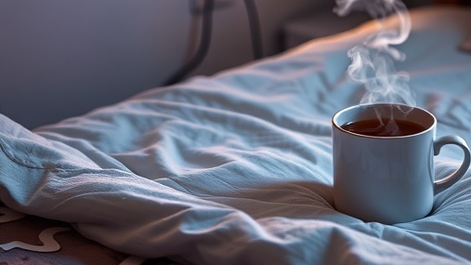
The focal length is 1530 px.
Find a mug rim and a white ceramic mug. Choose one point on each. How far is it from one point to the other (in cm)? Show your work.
Mug rim: at (387, 106), depth ≈ 130.4 cm
White ceramic mug: at (388, 165), depth ≈ 124.6 cm
Gap across the image ≈ 4.5 cm
Depth gap = 130.4 - 124.6 = 5.8 cm
Distance = √(gap across the image² + depth gap²) = √(4.5² + 5.8²) = 7.3 cm
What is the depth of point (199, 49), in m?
1.83
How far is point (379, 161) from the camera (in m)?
1.25
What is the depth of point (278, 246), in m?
1.18
